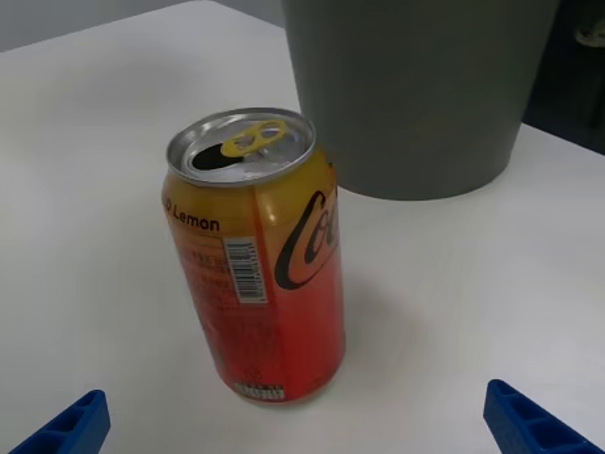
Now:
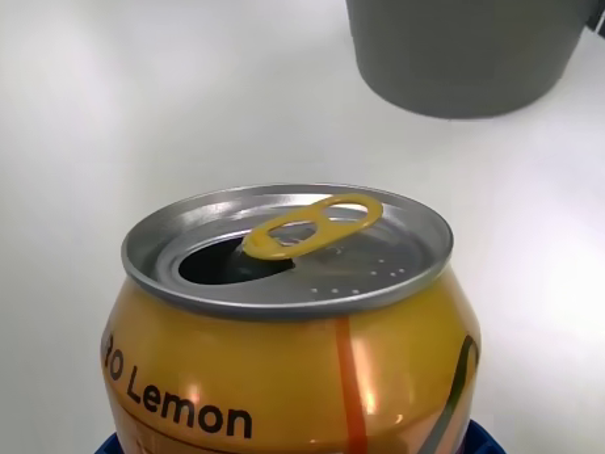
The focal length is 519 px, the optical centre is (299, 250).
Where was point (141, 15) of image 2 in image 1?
[81, 134]
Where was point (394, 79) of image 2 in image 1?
[356, 163]
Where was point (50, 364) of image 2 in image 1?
out of view
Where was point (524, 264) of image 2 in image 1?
[534, 322]
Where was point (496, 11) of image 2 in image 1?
[456, 80]
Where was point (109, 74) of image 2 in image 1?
[47, 185]
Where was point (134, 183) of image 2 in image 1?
[79, 285]
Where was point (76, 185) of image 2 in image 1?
[7, 293]
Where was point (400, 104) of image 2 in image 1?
[364, 189]
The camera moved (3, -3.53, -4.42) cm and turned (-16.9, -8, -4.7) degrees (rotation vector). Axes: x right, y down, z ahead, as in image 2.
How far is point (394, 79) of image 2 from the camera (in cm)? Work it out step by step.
Same point in image 1: (356, 163)
Lens distortion: small
With the camera's turn undone = (356, 163) rotated by (16.9, 8, 4.7) degrees = (456, -4)
Disparity in y = -4 - 79 = -83 px
Pixels from centre = -4 - 250 = -254 px
Depth = (focal length * move down - pixels from centre * move ahead) / disparity = (519 * (-3.53) - (-254) * (-4.42)) / (-83) = (-1832.07 - 1122.68) / (-83) = -2954.75 / (-83) = 35.6 cm
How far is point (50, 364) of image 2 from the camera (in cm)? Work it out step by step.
Same point in image 1: out of view, so can't triangulate
Depth by eye ≈ 29.2 cm
